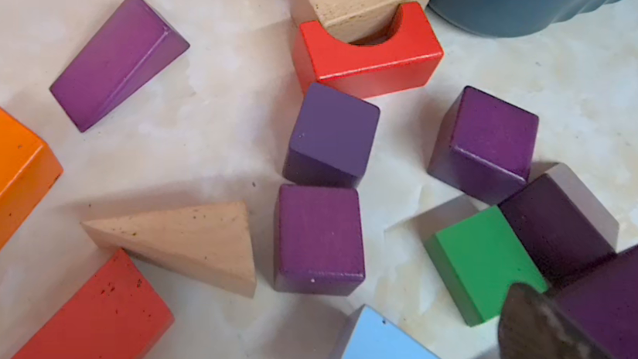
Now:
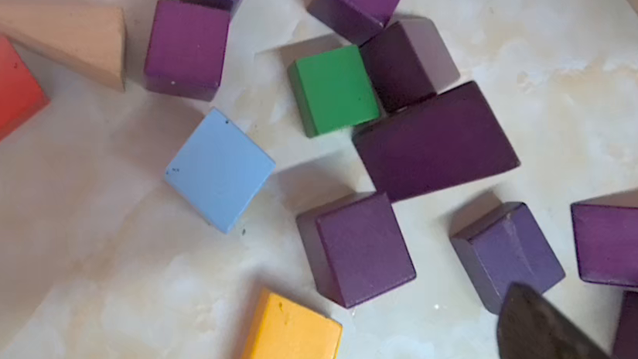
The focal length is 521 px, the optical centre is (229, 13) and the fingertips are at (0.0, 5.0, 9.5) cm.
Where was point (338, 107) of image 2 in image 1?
[497, 283]
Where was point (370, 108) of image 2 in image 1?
[534, 279]
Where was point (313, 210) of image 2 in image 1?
out of view
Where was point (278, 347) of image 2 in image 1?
out of view
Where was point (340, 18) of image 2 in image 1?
[468, 177]
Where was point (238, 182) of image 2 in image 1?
out of view
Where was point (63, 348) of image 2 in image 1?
out of view
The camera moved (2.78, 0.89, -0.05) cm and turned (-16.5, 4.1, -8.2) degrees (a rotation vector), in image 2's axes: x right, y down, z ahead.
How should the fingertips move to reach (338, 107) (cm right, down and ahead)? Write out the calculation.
Same point in image 1: (497, 283)
Lens distortion: small, but non-square pixels can throw off triangulation
Depth ≈ 21.4 cm
Right of the camera ≈ 4.5 cm
Down from the camera ≈ 3.6 cm
Offset = (right, down, depth) - fingertips = (4.5, 3.6, 21.4) - (0.0, 5.0, 9.5) = (4.5, -1.4, 11.9) cm
Between the fingers? no
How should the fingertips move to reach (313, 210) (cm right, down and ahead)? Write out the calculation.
Same point in image 1: out of view, so can't triangulate
Depth ≈ 20.2 cm
Right of the camera ≈ 3.3 cm
Down from the camera ≈ 7.2 cm
Offset = (right, down, depth) - fingertips = (3.3, 7.2, 20.2) - (0.0, 5.0, 9.5) = (3.3, 2.2, 10.7) cm
Between the fingers? no
